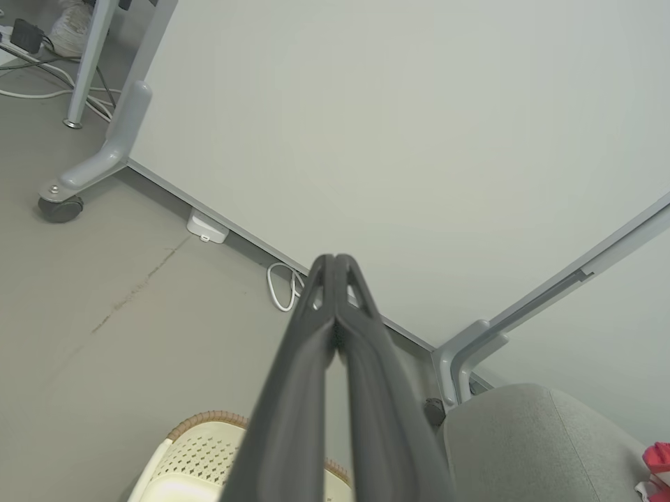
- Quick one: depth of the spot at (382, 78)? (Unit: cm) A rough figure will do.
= 60
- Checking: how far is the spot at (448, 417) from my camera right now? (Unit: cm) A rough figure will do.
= 72
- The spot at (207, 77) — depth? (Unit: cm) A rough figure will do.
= 63
